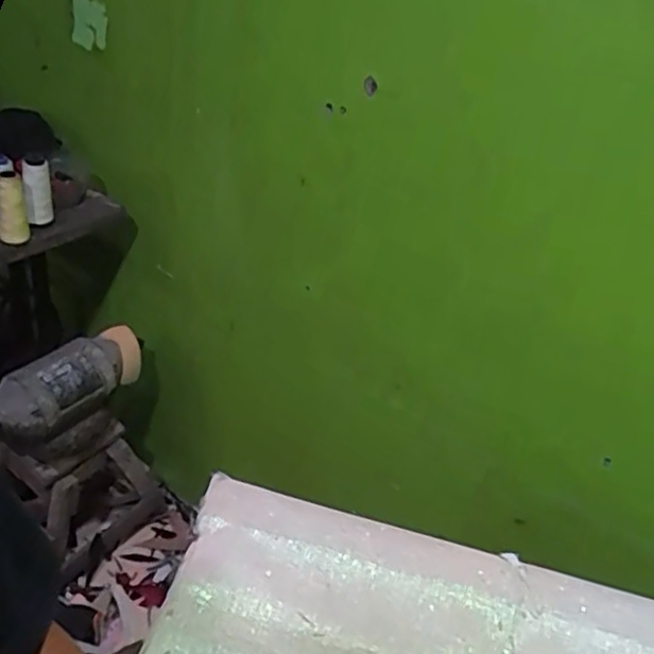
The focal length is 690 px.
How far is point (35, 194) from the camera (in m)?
1.147
